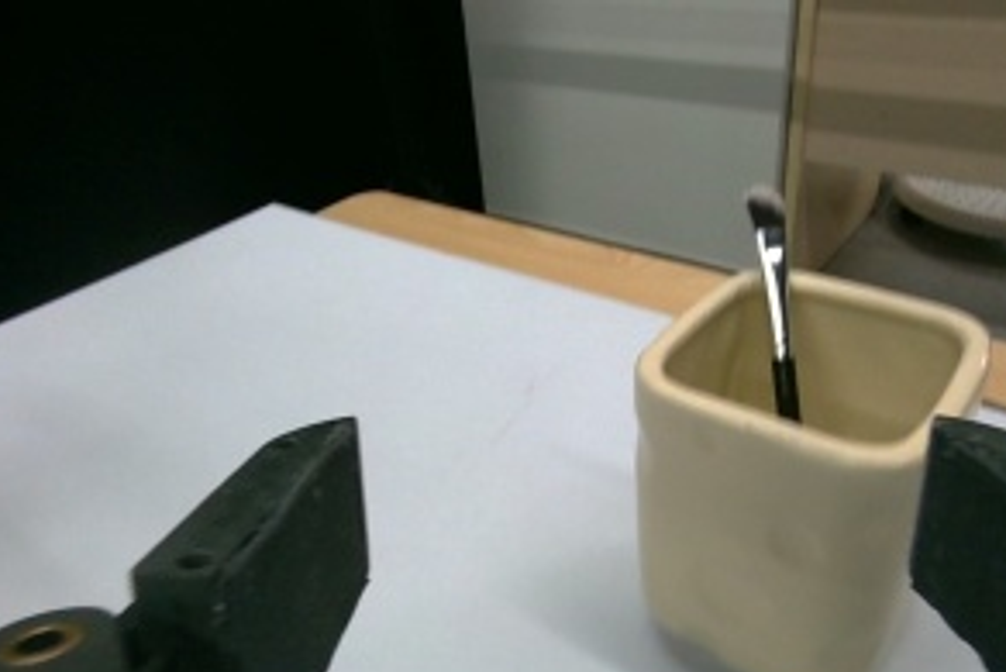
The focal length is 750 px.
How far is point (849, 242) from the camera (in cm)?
182.7
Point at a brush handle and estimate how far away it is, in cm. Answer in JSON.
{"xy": [787, 373], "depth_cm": 23.1}
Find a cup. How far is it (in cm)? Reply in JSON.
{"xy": [776, 497], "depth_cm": 18.5}
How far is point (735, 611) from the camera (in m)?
0.22
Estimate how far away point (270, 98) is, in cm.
126.2
